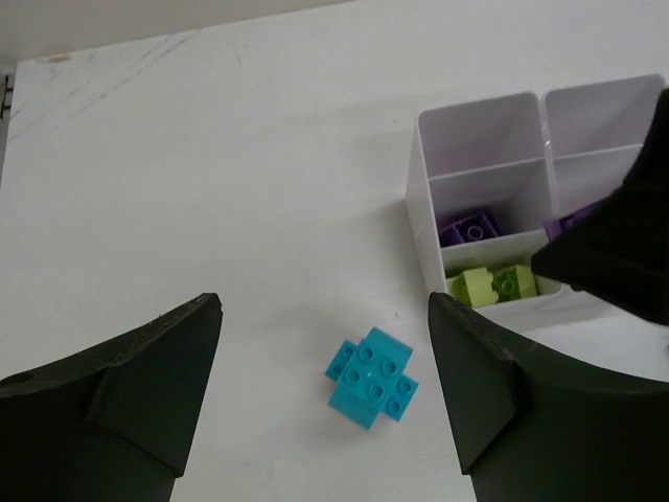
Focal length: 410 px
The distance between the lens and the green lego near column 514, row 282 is 35 centimetres.
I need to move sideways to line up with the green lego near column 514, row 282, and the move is 16 centimetres to the right.
